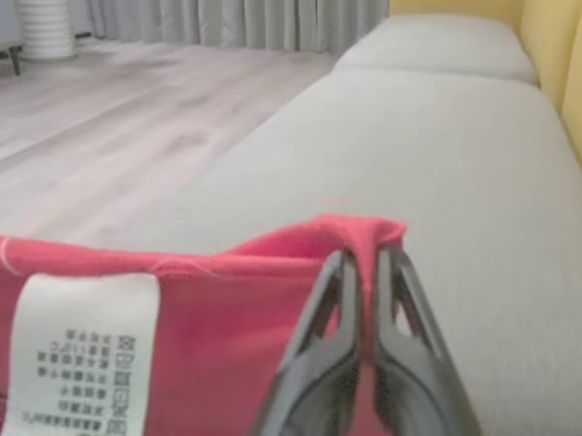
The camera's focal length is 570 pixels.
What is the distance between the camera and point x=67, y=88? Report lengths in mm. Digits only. 2659
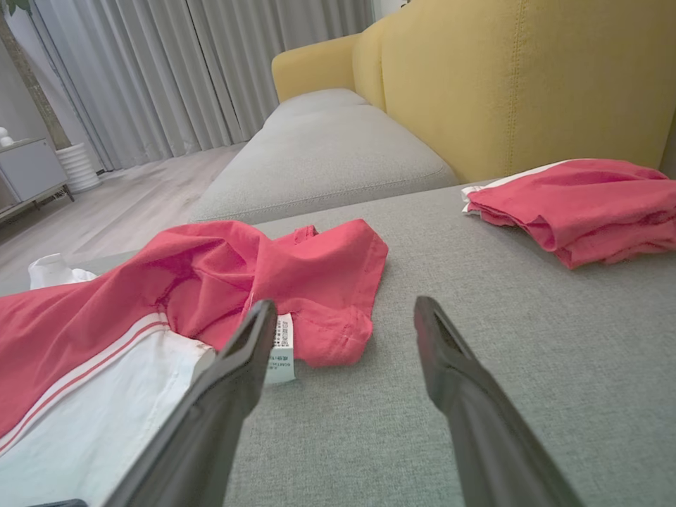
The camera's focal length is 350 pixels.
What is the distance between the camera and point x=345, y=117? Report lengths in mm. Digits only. 1192
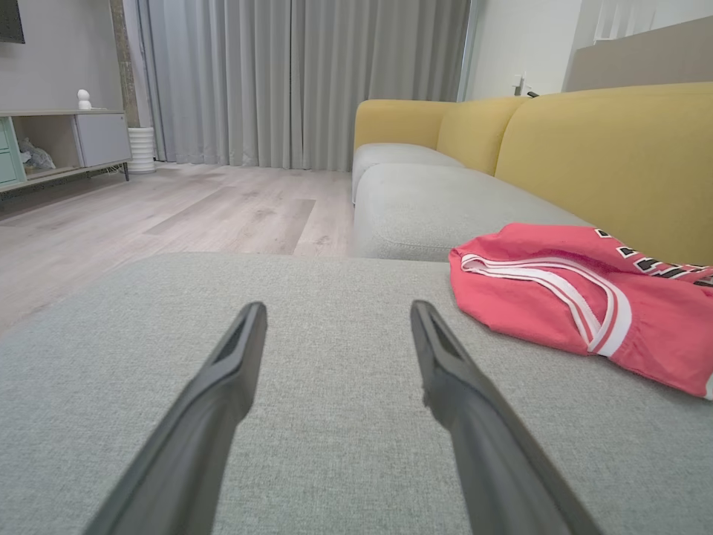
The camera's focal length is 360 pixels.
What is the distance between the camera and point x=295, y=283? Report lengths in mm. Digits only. 393
